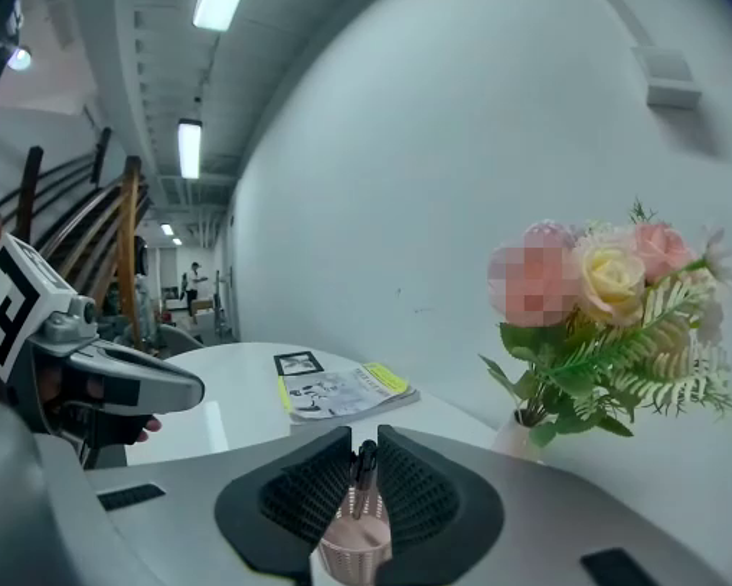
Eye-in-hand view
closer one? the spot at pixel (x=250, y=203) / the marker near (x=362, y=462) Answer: the marker near (x=362, y=462)
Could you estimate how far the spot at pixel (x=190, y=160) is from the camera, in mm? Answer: 1692 mm
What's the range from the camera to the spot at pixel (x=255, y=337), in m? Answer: 1.670 m
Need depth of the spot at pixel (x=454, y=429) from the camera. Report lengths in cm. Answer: 32.8 cm
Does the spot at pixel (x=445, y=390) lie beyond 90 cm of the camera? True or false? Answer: false
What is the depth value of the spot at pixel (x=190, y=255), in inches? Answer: 134.0 in
